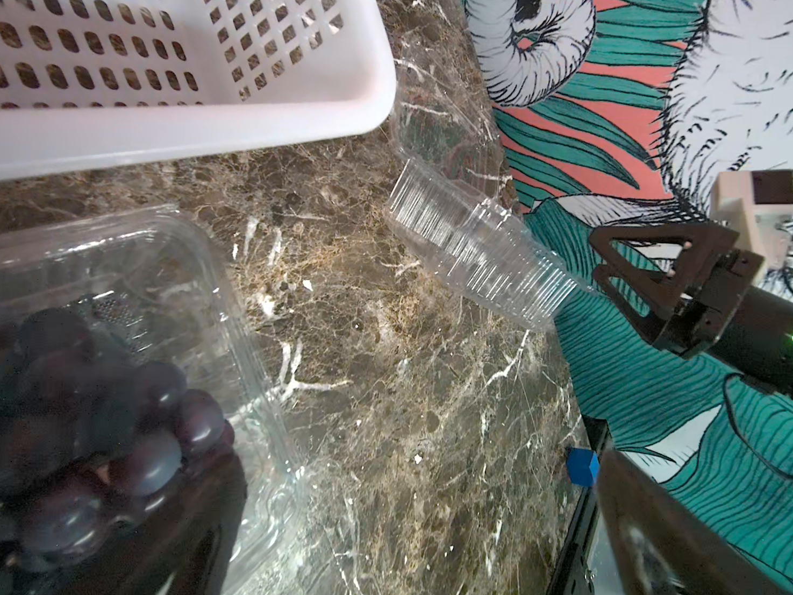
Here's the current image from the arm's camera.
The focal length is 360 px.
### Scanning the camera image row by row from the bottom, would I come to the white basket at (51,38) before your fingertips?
No.

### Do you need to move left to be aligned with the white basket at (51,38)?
Yes.

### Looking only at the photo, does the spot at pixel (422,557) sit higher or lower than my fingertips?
Lower.

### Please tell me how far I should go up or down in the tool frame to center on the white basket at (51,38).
Up by 10.0cm.

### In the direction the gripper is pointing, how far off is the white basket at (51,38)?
12.6cm.

